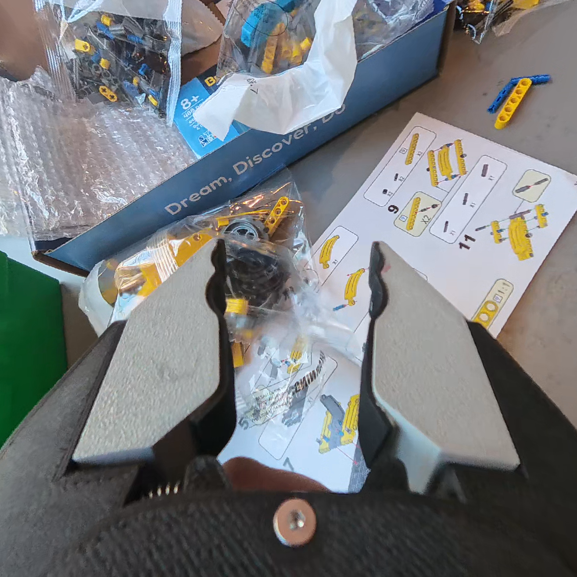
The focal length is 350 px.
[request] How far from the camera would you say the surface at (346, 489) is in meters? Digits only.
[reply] 0.203
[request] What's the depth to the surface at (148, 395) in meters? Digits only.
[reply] 0.074
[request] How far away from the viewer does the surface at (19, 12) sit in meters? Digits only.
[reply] 0.311
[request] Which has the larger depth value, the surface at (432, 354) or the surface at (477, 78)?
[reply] surface at (477, 78)
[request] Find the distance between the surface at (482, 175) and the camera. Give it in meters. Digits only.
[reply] 0.237
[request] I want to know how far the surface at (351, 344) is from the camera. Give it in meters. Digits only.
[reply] 0.226
